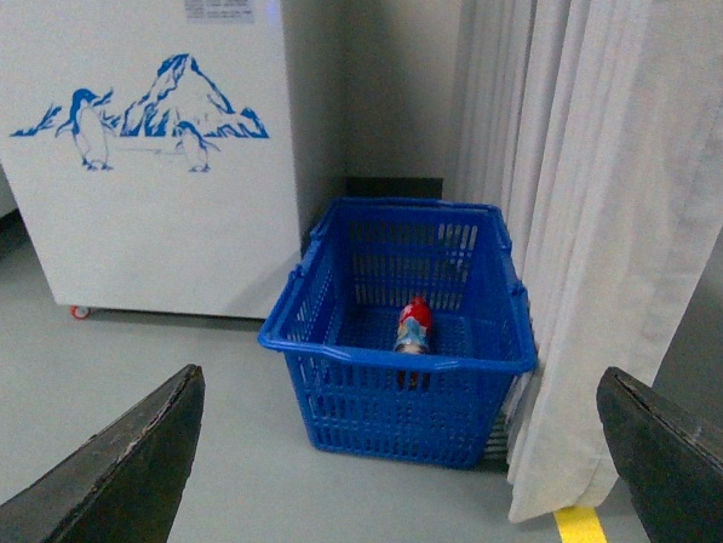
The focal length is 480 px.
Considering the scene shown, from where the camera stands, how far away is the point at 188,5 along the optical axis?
0.636m

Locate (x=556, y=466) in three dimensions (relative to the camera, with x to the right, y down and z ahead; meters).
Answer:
(0.229, 0.229, 0.563)

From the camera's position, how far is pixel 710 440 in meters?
0.077

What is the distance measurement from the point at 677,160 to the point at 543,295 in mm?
213

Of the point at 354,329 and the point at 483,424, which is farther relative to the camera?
the point at 354,329

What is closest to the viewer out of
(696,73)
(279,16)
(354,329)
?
(696,73)

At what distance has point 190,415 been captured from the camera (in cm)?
9.2

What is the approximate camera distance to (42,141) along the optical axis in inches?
29.37

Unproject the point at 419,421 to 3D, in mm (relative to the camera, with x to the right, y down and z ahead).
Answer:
(79, 204, 656)

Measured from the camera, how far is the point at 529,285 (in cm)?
59.9

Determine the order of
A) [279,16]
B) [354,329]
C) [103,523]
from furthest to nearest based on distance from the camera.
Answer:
1. [354,329]
2. [279,16]
3. [103,523]

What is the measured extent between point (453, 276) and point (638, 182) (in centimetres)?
55.7

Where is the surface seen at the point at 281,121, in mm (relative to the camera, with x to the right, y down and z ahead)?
(-116, -217, 700)

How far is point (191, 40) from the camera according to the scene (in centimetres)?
65.5

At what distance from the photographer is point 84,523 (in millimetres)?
63

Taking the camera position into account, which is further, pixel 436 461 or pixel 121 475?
pixel 436 461

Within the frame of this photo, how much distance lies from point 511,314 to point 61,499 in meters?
0.590

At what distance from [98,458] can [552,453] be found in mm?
577

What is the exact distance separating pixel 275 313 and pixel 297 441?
0.228 meters

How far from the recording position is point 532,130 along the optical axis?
1.919 feet

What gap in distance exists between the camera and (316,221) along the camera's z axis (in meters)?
0.911

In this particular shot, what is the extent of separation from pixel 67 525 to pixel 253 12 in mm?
683
